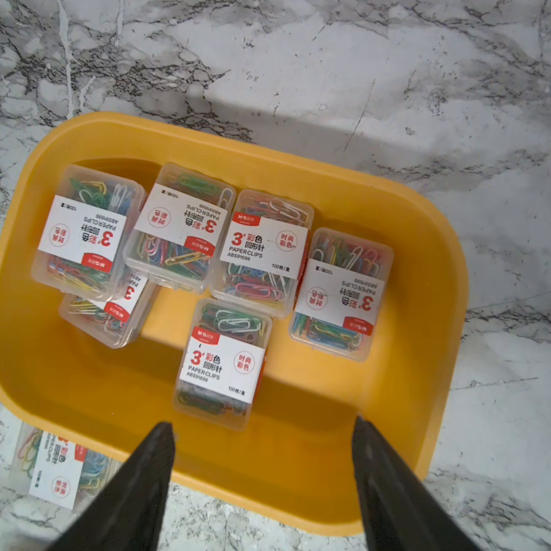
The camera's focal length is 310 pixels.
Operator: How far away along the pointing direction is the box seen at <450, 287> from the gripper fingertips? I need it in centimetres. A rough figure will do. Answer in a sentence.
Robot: In the pointing direction, the distance still to close between the jaws and the box seen at <450, 287> is 7 centimetres.
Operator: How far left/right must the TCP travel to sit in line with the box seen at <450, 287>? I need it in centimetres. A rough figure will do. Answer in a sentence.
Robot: The side offset from the fingertips to the box seen at <450, 287> works out to 9 centimetres right.
